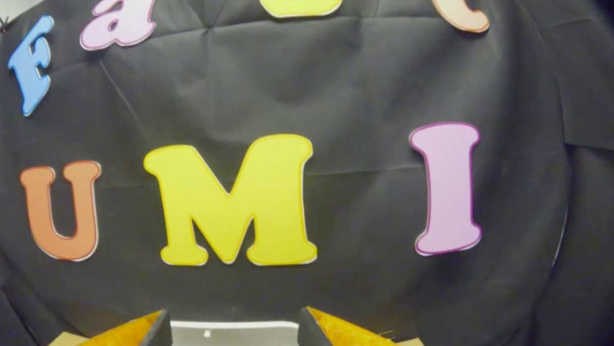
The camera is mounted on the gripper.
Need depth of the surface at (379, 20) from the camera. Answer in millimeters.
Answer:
Around 533 millimeters.
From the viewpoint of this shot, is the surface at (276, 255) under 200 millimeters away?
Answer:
no
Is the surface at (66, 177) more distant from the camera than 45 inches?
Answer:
no
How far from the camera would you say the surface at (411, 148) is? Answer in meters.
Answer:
0.549 meters from the camera.
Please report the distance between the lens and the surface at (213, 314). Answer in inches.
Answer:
About 21.6 inches.
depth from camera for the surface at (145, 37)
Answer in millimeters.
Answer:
Looks like 519 millimeters.
